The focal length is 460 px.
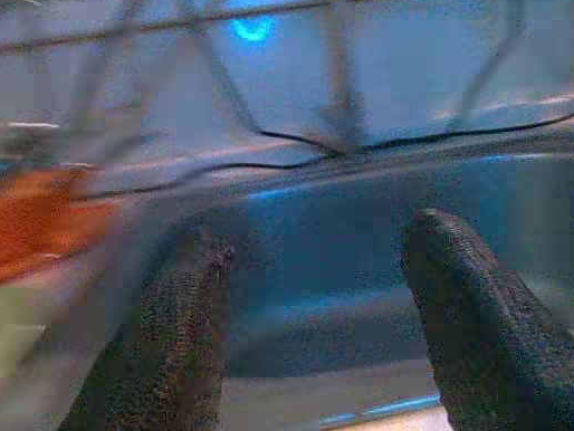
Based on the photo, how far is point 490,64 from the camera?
0.588m

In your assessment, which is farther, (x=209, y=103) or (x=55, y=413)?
(x=209, y=103)

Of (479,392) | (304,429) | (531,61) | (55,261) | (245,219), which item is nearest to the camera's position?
(479,392)

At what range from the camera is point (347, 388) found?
0.178m

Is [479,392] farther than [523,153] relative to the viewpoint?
No

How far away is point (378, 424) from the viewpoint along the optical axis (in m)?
0.160

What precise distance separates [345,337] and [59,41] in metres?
0.472

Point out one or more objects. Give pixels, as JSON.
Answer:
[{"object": "wire rack", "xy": [340, 60]}]

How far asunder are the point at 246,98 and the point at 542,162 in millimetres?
356

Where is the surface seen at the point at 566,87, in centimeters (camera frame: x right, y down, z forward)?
(38.0, -17.4, 60.8)

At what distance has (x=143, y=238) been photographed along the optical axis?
0.416 meters

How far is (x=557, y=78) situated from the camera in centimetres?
60.2

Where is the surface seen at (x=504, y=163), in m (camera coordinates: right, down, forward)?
(0.252, -0.060, 0.521)

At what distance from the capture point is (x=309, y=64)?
0.558 meters

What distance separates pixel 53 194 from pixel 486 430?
418 mm

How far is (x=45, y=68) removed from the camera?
0.521 metres

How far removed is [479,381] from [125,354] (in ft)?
0.176

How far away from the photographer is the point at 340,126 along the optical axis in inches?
22.59
